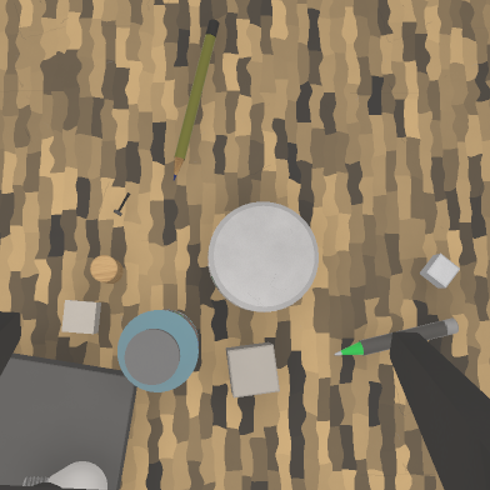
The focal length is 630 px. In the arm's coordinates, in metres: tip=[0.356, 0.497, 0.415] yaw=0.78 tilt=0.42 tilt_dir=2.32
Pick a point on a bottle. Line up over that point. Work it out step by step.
Bottle: at (159, 350)
Going straight down, the gripper lands at: (201, 315)
Gap right in the image ≈ -0.022 m
Gap up in the image ≈ -0.018 m
Image right, in the arm's axes = (cos(yaw), sin(yaw)) = (cos(0.78), sin(0.78)) = (0.711, 0.703)
Image up, in the arm's axes = (-sin(yaw), cos(yaw)) = (-0.703, 0.711)
Move = gap right × image right + gap up × image up = -0.022 × (0.711, 0.703) + (-0.018) × (-0.703, 0.711) = (-0.003, -0.028) m
New position = tip + move = (0.356, 0.497) + (-0.003, -0.028) = (0.353, 0.469) m
Distance to move = √((-0.003)² + (-0.028)²) = 0.028 m
Lined up already (within 0.02 m)? 0.028 ≥ 0.02, so no
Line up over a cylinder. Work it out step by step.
Cylinder: at (106, 269)
Going straight down, the gripper lands at: (201, 315)
Gap right in the image ≈ -0.072 m
Gap up in the image ≈ 0.031 m
Image right, in the arm's axes = (cos(yaw), sin(yaw)) = (cos(0.78), sin(0.78)) = (0.711, 0.703)
Image up, in the arm's axes = (-sin(yaw), cos(yaw)) = (-0.703, 0.711)
Move = gap right × image right + gap up × image up = -0.072 × (0.711, 0.703) + 0.031 × (-0.703, 0.711) = (-0.073, -0.029) m
New position = tip + move = (0.356, 0.497) + (-0.073, -0.029) = (0.283, 0.468) m
Distance to move = √((-0.073)² + (-0.029)²) = 0.079 m
Lined up already (within 0.02 m)? 0.079 ≥ 0.02, so no
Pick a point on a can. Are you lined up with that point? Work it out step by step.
Can: at (263, 256)
Going straight down, the gripper lands at: (201, 315)
Gap right in the image ≈ 0.045 m
Gap up in the image ≈ 0.047 m
Image right, in the arm's axes = (cos(yaw), sin(yaw)) = (cos(0.78), sin(0.78)) = (0.711, 0.703)
Image up, in the arm's axes = (-sin(yaw), cos(yaw)) = (-0.703, 0.711)
Move = gap right × image right + gap up × image up = 0.045 × (0.711, 0.703) + 0.047 × (-0.703, 0.711) = (-0.001, 0.065) m
New position = tip + move = (0.356, 0.497) + (-0.001, 0.065) = (0.355, 0.562) m
Distance to move = √((-0.001)² + 0.065²) = 0.065 m
Lined up (within 0.02 m)? 0.065 ≥ 0.02, so no
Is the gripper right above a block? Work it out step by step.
Block: at (253, 369)
Going straight down, the gripper lands at: (201, 315)
Gap right in the image ≈ 0.041 m
Gap up in the image ≈ -0.037 m
Image right, in the arm's axes = (cos(yaw), sin(yaw)) = (cos(0.78), sin(0.78)) = (0.711, 0.703)
Image up, in the arm's axes = (-sin(yaw), cos(yaw)) = (-0.703, 0.711)
Move = gap right × image right + gap up × image up = 0.041 × (0.711, 0.703) + (-0.037) × (-0.703, 0.711) = (0.055, 0.003) m
New position = tip + move = (0.356, 0.497) + (0.055, 0.003) = (0.411, 0.500) m
Distance to move = √(0.055² + 0.003²) = 0.055 m
Lined up (within 0.02 m)? 0.055 ≥ 0.02, so no
